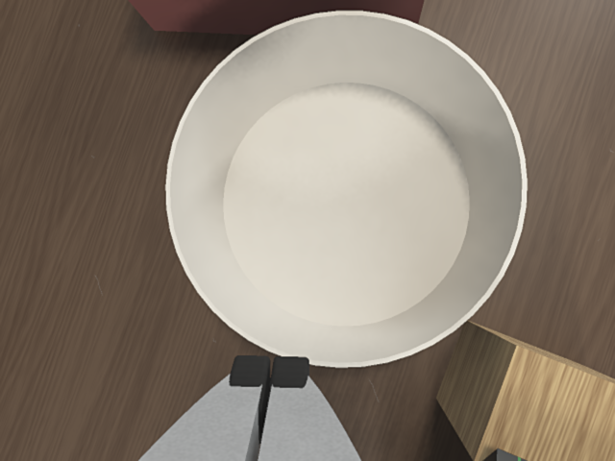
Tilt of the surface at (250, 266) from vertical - 90°
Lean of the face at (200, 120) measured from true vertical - 5°
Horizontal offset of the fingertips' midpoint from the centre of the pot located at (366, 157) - 58 millimetres
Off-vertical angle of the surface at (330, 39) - 6°
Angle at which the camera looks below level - 83°
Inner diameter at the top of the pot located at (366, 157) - 134 millimetres
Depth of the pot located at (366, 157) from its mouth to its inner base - 50 millimetres
